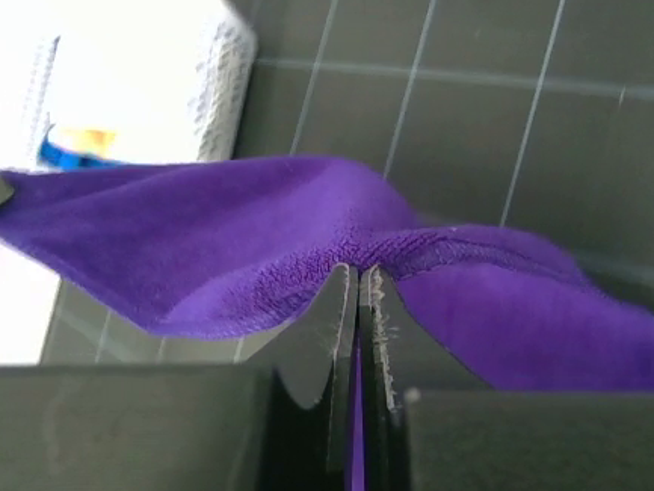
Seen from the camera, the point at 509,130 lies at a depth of 39 centimeters.
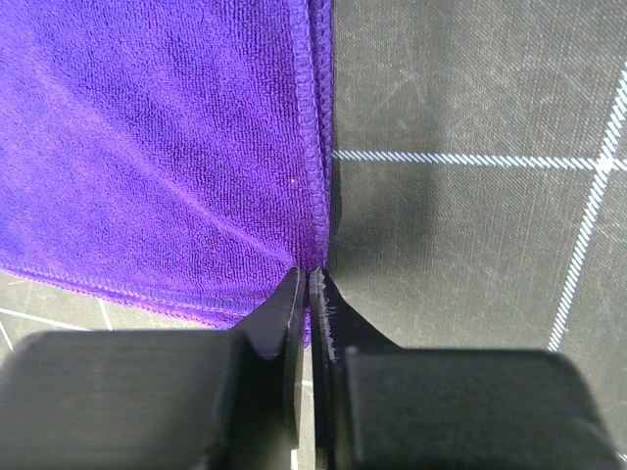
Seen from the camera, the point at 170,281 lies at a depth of 17 centimeters.
